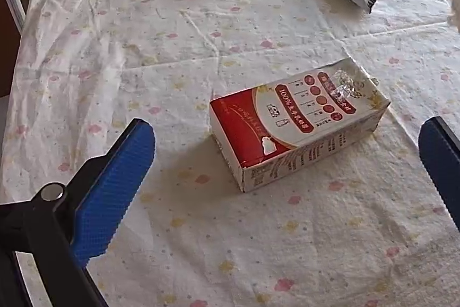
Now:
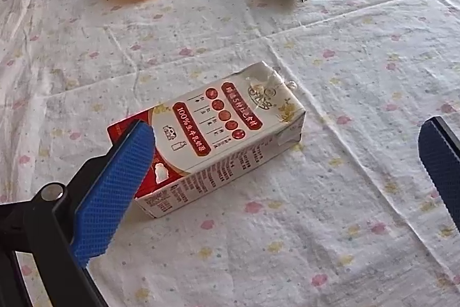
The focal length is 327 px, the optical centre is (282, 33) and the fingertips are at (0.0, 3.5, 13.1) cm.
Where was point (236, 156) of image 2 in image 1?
[328, 137]
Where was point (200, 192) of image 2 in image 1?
[289, 169]
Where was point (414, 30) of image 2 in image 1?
out of view
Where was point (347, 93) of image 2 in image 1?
[410, 95]
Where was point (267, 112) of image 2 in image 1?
[358, 101]
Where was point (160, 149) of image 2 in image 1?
[265, 125]
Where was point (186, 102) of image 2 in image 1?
[287, 85]
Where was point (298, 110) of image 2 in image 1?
[384, 101]
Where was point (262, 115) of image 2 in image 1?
[354, 102]
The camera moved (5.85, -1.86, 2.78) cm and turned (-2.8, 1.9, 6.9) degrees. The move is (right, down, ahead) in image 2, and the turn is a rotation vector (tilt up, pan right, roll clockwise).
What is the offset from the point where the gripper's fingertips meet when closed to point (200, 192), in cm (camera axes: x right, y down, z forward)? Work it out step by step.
Same point in image 1: (289, 169)
Lens distortion: too large to triangulate
Depth by eye ≈ 17.5 cm
Right of the camera ≈ -4.9 cm
Down from the camera ≈ 9.4 cm
From the fingertips = (right, down, depth) - fingertips = (-4.9, 9.4, 17.5) - (0.0, 3.5, 13.1) = (-4.9, 5.9, 4.4) cm
Would the fingertips close on that exact spot? no
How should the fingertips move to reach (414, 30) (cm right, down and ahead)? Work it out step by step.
Same point in image 1: out of view, so can't triangulate
Depth by eye ≈ 30.6 cm
Right of the camera ≈ 13.1 cm
Down from the camera ≈ -0.3 cm
From the fingertips = (right, down, depth) - fingertips = (13.1, -0.3, 30.6) - (0.0, 3.5, 13.1) = (13.1, -3.8, 17.5) cm
Would the fingertips close on that exact spot? no
